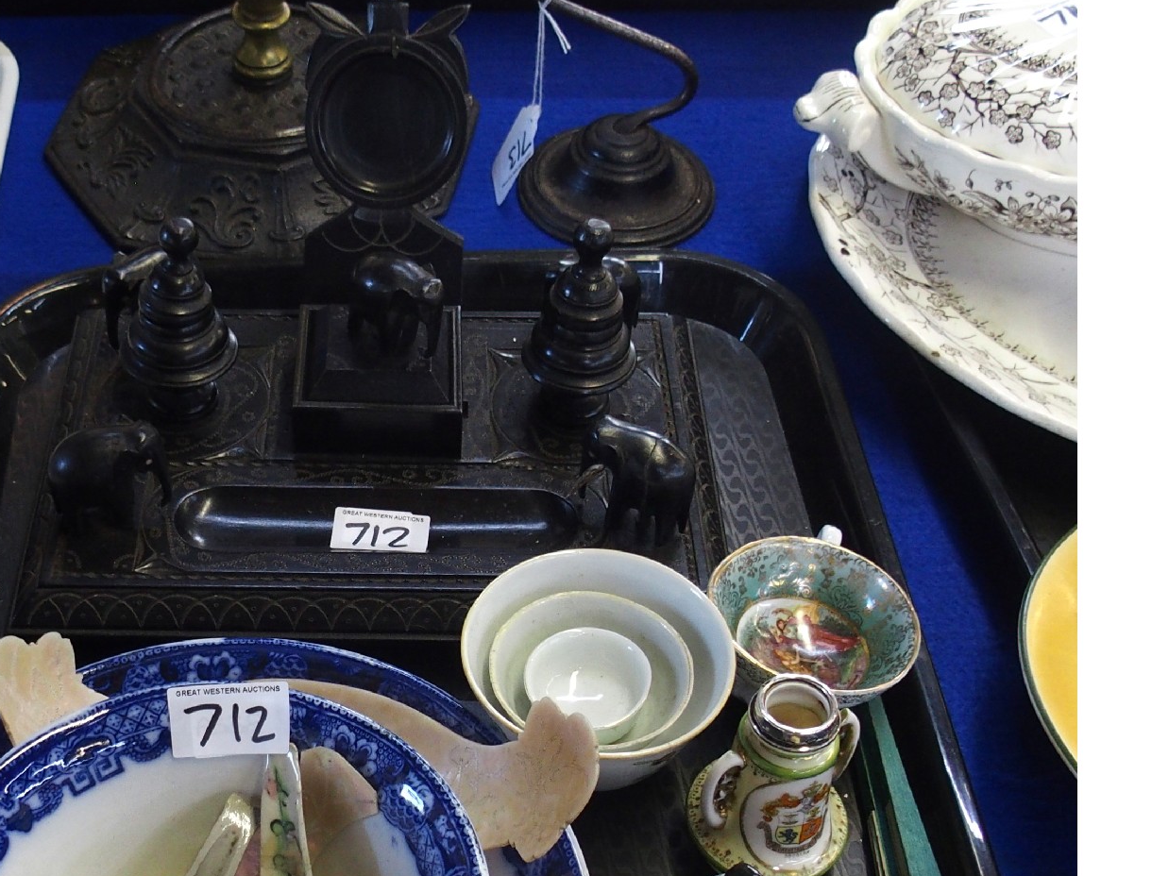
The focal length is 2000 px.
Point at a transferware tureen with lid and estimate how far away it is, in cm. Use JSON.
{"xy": [970, 97], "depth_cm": 78.2}
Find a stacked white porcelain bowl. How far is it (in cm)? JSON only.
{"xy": [602, 654], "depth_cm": 67.8}
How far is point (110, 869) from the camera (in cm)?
55.8
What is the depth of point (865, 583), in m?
0.706
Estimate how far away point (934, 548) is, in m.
0.767
